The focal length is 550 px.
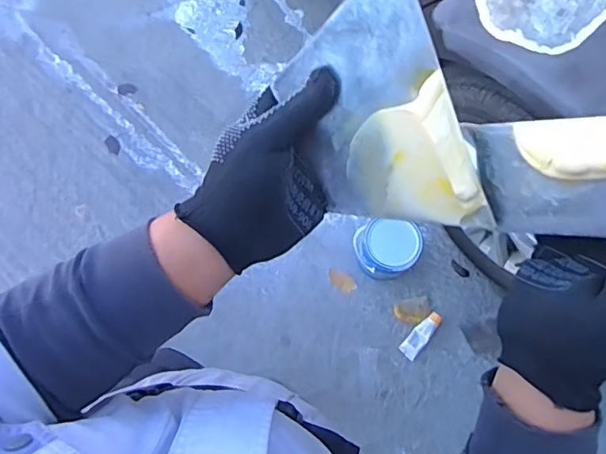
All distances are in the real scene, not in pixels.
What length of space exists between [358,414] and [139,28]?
4.198ft

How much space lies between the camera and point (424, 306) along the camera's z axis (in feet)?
4.94

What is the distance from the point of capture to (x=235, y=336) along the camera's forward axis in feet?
4.85

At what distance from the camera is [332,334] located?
146.1cm

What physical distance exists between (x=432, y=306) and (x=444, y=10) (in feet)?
2.57

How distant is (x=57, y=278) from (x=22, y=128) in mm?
1405

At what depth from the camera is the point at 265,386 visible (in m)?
0.52

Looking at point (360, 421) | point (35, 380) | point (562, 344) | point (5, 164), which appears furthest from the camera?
point (5, 164)

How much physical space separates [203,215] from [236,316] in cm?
117.8

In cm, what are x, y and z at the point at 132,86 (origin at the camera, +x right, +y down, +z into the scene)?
(-49.5, -40.9, 160.2)

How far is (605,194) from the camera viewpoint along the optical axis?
32.0cm

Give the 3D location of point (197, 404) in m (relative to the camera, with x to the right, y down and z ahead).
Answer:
(-0.076, 0.129, 0.399)

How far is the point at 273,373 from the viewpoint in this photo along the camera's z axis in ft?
4.66

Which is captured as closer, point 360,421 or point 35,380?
point 35,380

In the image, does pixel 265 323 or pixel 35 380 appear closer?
pixel 35 380

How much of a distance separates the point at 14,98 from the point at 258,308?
3.127 ft

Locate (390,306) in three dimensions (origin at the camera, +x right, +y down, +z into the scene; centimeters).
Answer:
(24.1, 21.9, 151.2)

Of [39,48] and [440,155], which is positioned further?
[39,48]

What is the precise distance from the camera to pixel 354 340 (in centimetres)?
145.0

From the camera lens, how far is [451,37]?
105.4 cm

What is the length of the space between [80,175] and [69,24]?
524 mm

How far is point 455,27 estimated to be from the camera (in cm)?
103.7

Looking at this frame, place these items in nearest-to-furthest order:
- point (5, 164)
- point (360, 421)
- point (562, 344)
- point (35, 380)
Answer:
1. point (562, 344)
2. point (35, 380)
3. point (360, 421)
4. point (5, 164)
